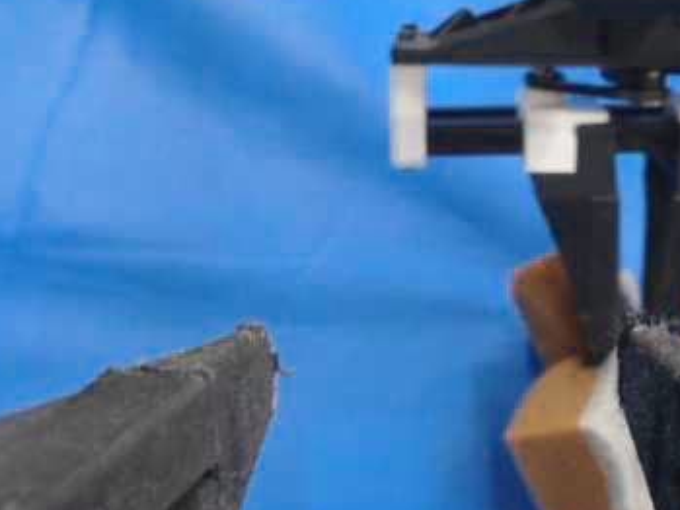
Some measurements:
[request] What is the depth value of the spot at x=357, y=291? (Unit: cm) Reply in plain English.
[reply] I'd estimate 44.7 cm.
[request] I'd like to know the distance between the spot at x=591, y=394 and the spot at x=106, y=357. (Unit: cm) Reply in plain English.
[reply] It's about 18.1 cm.
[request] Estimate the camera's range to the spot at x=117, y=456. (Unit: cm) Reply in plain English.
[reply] About 11.6 cm.
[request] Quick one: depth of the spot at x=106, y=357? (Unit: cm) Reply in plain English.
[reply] About 43.8 cm.
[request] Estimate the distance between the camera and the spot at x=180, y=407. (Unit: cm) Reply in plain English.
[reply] The spot at x=180, y=407 sits about 13.1 cm away.
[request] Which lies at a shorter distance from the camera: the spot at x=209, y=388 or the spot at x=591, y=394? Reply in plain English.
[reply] The spot at x=209, y=388 is closest.
